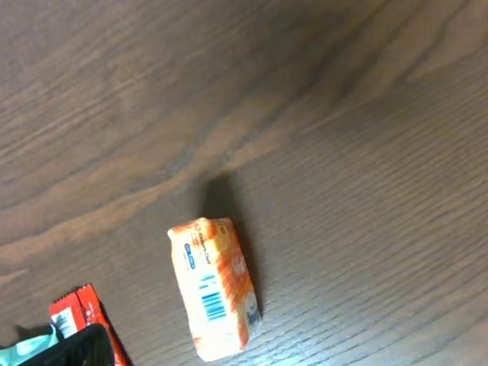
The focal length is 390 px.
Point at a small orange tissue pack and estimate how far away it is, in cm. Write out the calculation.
Location: (214, 283)
Endpoints: (198, 219), (233, 353)
Size in the image = sqrt((233 - 198)^2 + (353 - 219)^2) = 138 px
Real size: about 7.4 cm
Distance from the camera = focal length * real size / size in the image = 390 * 7.4 / 138 = 20.9 cm
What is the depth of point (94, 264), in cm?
26.5
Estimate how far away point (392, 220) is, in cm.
24.8
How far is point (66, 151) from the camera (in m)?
0.269
